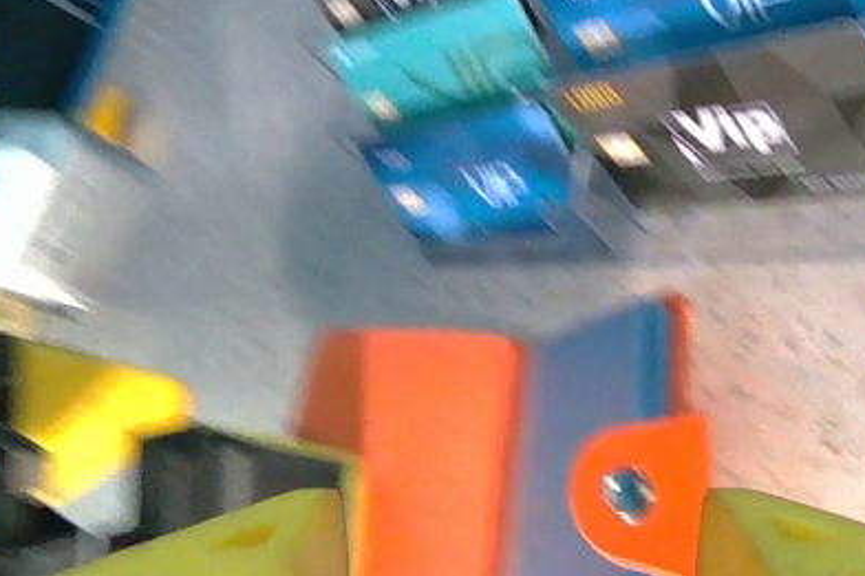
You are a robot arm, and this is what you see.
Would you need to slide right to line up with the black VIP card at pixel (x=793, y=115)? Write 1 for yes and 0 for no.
1

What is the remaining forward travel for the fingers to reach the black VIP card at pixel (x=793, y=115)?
Around 4.9in to go.

